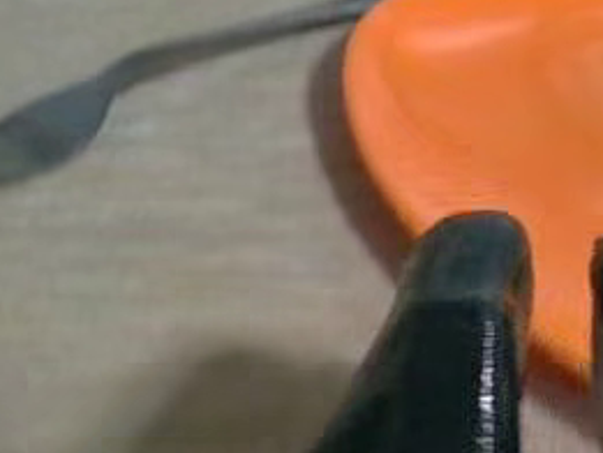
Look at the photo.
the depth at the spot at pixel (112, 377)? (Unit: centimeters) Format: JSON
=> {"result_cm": 15.6}
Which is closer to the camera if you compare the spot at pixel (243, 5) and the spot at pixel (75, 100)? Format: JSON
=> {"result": "spot at pixel (75, 100)"}
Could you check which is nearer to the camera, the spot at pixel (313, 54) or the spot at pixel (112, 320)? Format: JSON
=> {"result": "spot at pixel (112, 320)"}
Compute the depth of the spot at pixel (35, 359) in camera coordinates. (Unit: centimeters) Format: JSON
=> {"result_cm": 16.0}
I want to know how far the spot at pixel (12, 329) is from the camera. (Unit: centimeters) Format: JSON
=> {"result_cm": 16.6}
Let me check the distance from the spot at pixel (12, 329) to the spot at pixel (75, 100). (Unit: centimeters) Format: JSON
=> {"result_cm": 8.3}
